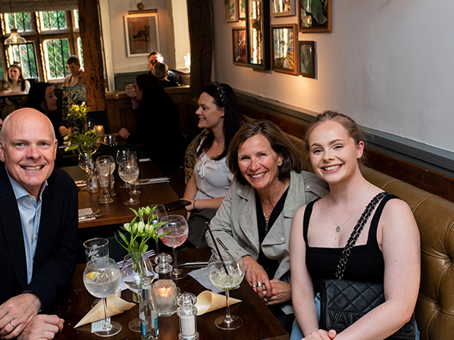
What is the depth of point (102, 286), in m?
1.68
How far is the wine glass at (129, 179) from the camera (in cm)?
318.6
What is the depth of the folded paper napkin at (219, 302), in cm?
182.3
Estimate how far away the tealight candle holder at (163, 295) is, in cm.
170.3
